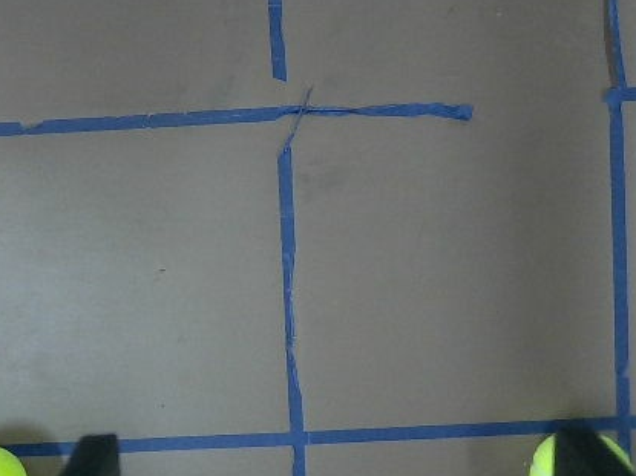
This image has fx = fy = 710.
1. At what distance from the camera does pixel [408, 202] appear in cm? Answer in a sentence.
The photo places pixel [408, 202] at a depth of 52.1 cm.
2. Range to pixel [455, 300] in cm? Answer in a sentence.
The photo places pixel [455, 300] at a depth of 53.2 cm.
3. Report the depth value at pixel [147, 104]. Measure in cm. Answer in a sentence.
In this image, the depth of pixel [147, 104] is roughly 50.4 cm.
